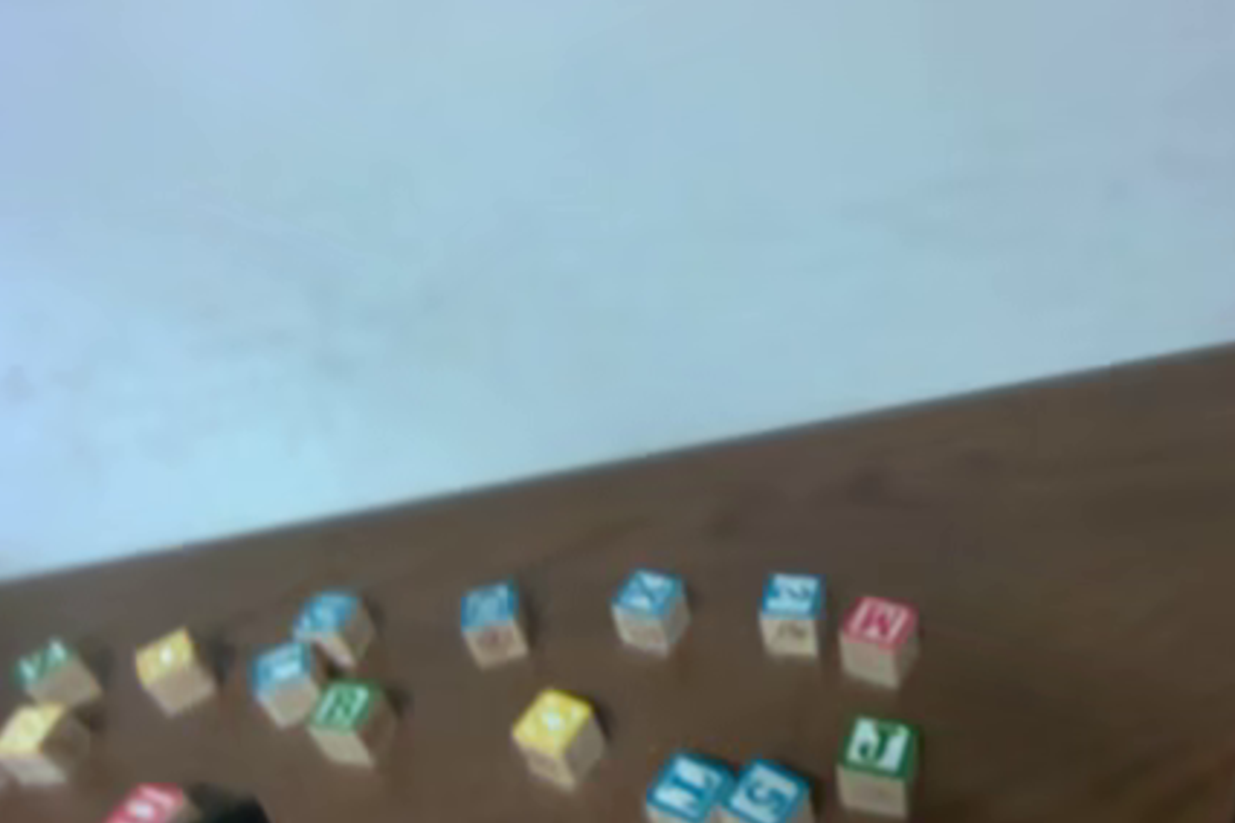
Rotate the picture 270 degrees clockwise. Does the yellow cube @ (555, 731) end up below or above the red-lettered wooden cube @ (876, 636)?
below
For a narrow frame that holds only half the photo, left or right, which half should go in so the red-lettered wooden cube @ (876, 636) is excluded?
left
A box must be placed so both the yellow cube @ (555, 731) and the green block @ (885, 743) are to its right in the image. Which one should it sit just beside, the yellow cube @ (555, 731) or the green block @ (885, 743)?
the yellow cube
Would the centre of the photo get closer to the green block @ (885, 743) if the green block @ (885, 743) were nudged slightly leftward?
yes
